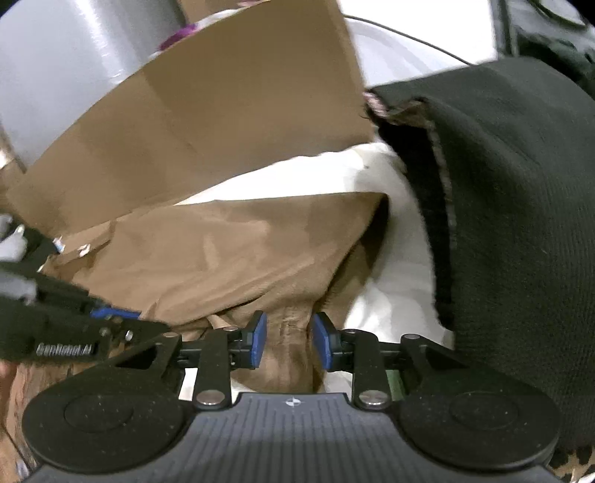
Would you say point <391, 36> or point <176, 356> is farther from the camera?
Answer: point <391, 36>
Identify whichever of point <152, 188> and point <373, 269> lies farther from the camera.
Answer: point <152, 188>
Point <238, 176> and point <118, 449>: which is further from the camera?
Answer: point <238, 176>
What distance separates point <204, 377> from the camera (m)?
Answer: 0.066 m
